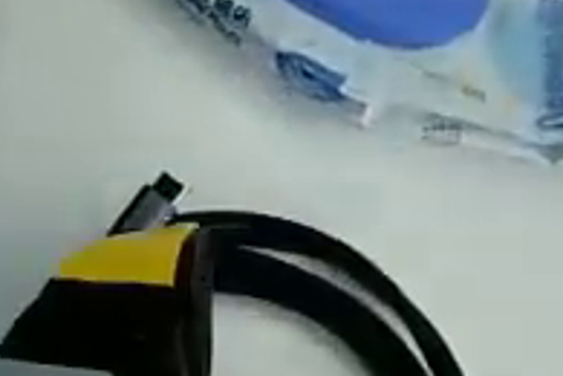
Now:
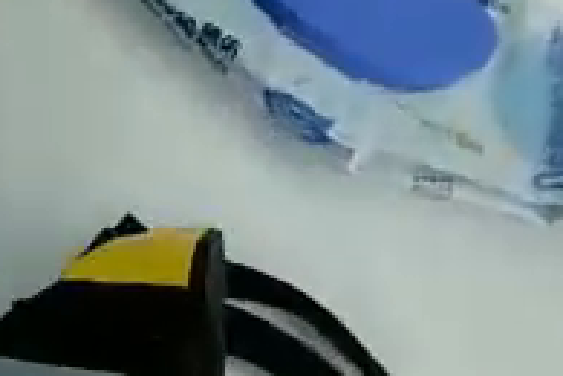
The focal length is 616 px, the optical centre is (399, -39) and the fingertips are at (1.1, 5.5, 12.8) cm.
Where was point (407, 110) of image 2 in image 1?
[412, 64]
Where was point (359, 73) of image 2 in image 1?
[363, 34]
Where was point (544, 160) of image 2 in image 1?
[544, 104]
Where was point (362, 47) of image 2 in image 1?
[364, 11]
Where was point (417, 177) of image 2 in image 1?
[426, 127]
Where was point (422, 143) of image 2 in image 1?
[429, 93]
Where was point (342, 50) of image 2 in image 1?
[345, 14]
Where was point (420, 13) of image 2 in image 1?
out of view
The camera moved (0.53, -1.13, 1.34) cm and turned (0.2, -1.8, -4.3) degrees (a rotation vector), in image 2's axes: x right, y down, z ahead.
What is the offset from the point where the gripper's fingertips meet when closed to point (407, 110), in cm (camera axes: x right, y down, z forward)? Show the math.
In image 1: (412, 64)
Lens distortion: small
With the camera's turn undone = (412, 64) rotated by (-0.2, 1.8, 4.3) degrees = (424, 68)
Shift in y = 68 - 110 = -42 px
Pixels from centre = 68 - (-39) = 107 px
Depth = (focal length * move down - pixels from centre * move ahead) / shift = (616 * (-1.13) - 107 * 1.34) / (-42) = (-696.08 - 143.38) / (-42) = -839.46 / (-42) = 20.0 cm
Right of the camera = (x - centre x) * depth / focal length = (407 - 399) * 20.0 / 616 = 0.3 cm
Down from the camera = (y - centre y) * depth / focal length = (110 - (-39)) * 20.0 / 616 = 4.8 cm
Offset = (right, down, depth) - fingertips = (0.3, 4.8, 20.0) - (1.1, 5.5, 12.8) = (-0.8, -0.7, 7.2) cm
Would the fingertips close on that exact spot? no
